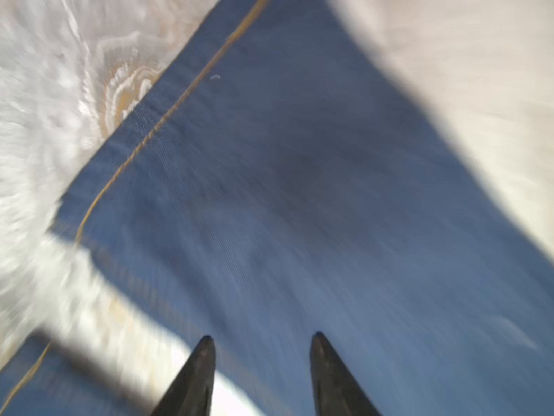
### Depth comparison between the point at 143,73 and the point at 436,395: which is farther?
That would be the point at 436,395.

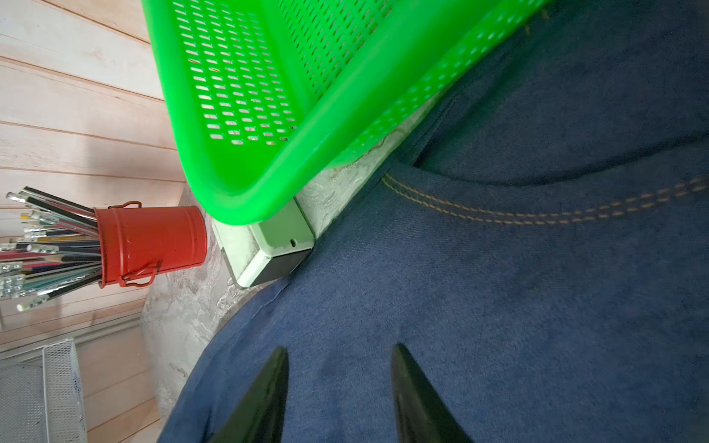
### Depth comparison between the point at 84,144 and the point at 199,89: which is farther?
That would be the point at 84,144.

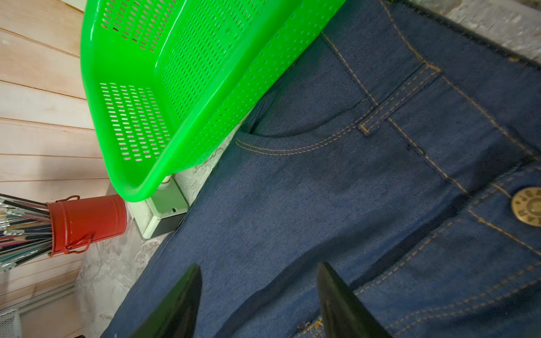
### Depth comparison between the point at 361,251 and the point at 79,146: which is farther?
That would be the point at 79,146.

